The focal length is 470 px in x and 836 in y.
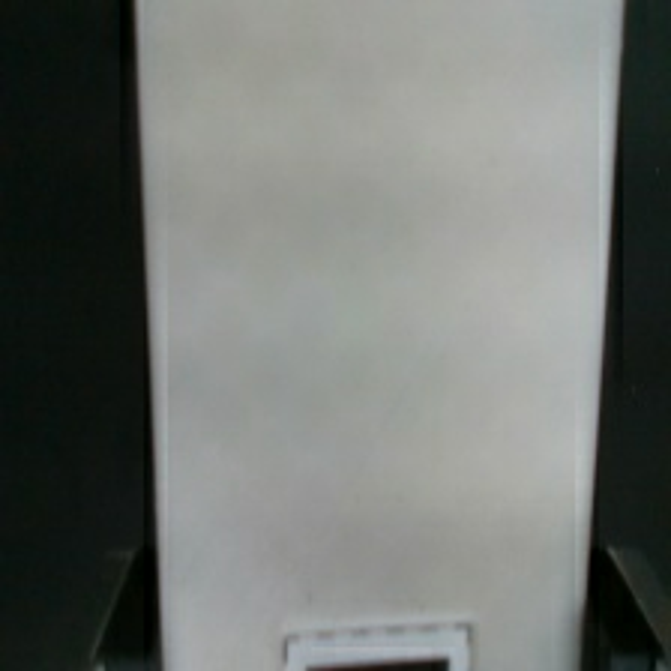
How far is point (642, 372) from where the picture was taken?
241 mm

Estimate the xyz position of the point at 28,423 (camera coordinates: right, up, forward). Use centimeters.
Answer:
(-15.4, -2.6, 23.4)

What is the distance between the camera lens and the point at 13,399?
0.233 meters

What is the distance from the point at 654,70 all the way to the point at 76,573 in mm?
317

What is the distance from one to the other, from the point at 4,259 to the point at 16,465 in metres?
0.059

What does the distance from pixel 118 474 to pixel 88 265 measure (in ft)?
0.198

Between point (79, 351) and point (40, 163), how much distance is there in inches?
2.05

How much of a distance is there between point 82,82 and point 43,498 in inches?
4.66

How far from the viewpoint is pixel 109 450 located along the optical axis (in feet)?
0.777

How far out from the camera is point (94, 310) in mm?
228

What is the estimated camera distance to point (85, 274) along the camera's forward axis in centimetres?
22.6

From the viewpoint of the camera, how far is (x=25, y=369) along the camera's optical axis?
9.08 inches

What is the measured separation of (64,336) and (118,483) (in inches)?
1.88

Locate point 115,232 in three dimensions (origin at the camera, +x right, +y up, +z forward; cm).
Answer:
(-10.6, 2.6, 22.4)

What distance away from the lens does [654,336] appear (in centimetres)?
23.9

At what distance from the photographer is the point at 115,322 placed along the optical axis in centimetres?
22.9

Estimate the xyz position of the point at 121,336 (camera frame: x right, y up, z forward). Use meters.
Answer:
(-0.106, -0.002, 0.230)

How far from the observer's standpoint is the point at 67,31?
21.2 centimetres
